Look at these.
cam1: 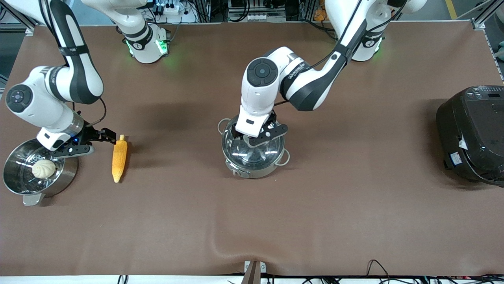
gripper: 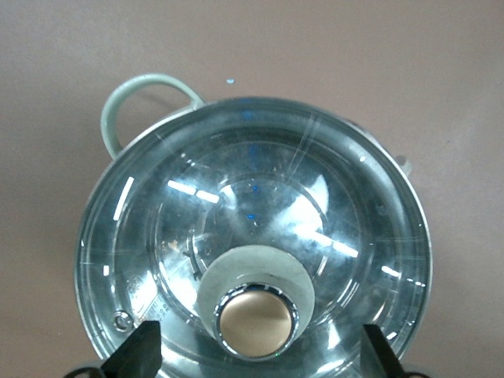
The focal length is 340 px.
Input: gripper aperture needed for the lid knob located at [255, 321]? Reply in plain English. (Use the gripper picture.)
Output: Measured across, the lid knob located at [255, 321] comes to 3.6 cm.
